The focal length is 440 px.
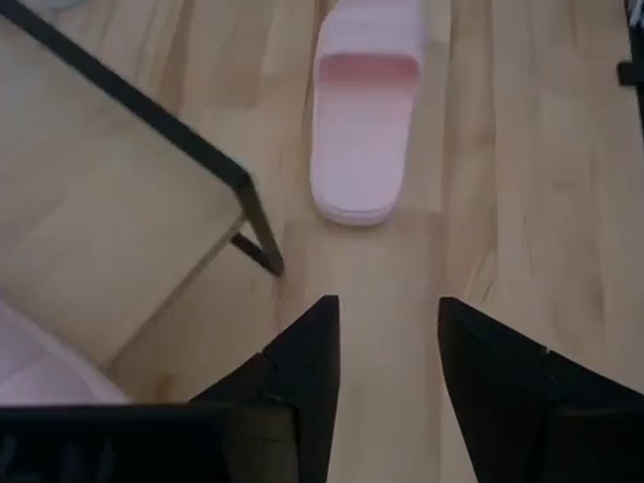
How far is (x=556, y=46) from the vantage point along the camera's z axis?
0.447 metres

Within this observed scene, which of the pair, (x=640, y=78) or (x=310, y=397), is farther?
(x=640, y=78)

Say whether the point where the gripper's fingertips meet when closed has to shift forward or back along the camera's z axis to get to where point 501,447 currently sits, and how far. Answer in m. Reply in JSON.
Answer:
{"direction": "back", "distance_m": 0.038}

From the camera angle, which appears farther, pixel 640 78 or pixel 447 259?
pixel 640 78

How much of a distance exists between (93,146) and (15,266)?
0.070 metres

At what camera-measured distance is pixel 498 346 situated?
0.244 feet

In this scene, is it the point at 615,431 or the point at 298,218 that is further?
the point at 298,218

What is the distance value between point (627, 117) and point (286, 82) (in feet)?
1.132

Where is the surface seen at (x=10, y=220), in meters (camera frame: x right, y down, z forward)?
(-0.154, -0.010, 0.224)

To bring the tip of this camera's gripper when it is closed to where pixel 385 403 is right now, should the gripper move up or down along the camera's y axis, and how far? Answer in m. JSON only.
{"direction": "down", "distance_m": 0.105}

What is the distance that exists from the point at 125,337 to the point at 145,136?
105mm

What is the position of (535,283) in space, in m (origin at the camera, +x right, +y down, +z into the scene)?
(0.186, 0.037, 0.364)

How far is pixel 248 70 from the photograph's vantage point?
429 millimetres

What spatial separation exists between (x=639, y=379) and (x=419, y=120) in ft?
0.970

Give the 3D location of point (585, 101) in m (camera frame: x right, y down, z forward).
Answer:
(0.269, -0.143, 0.425)

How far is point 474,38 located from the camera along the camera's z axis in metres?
0.447

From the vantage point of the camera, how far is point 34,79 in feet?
0.815

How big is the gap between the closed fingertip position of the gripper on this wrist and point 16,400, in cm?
13.9

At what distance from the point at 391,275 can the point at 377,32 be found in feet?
0.686

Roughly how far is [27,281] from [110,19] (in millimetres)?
340

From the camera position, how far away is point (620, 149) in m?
0.407

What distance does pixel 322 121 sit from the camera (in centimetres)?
38.5

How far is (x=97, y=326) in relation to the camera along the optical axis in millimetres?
209

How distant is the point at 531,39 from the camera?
1.472 feet

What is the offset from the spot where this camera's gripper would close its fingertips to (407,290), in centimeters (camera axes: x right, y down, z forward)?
(5.5, 2.1, 25.3)

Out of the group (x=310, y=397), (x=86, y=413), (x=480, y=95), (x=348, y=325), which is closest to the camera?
(x=86, y=413)

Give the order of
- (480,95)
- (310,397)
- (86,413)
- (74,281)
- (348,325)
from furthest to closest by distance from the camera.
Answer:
1. (480,95)
2. (348,325)
3. (74,281)
4. (310,397)
5. (86,413)
